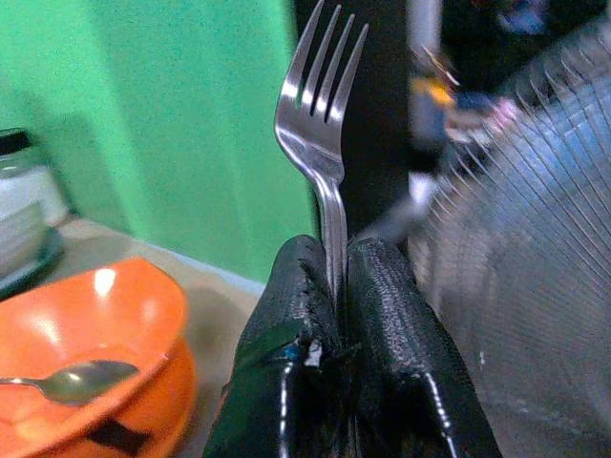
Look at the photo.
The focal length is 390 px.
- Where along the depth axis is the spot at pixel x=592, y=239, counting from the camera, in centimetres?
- Around 22.9 cm
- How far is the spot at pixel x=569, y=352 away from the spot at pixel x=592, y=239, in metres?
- Around 0.084 m
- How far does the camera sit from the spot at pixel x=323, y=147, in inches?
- Around 4.7 in
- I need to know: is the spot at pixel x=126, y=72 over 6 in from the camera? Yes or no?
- Yes
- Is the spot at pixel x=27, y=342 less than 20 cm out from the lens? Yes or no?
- No
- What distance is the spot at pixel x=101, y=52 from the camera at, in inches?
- Around 15.7 in
